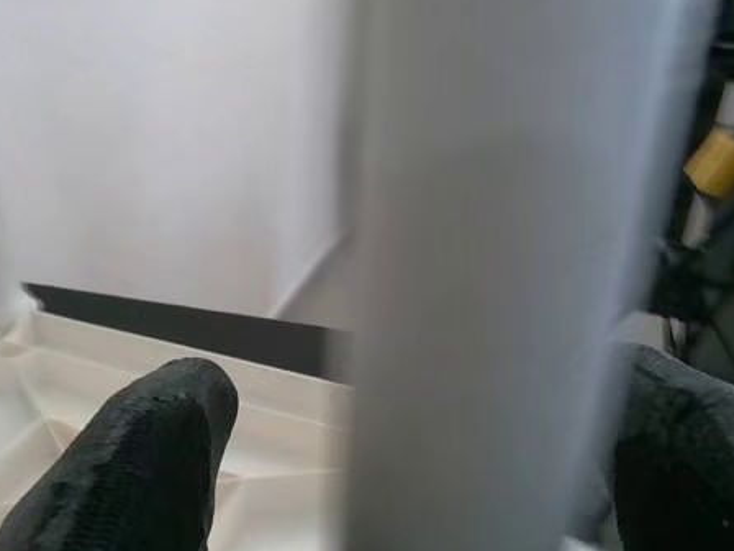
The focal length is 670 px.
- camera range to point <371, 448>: 0.072 metres
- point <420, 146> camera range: 0.062 metres
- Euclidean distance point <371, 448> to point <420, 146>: 0.032 metres
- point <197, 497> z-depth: 0.080 metres
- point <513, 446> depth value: 0.067 metres
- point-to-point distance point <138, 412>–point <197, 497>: 0.013 metres
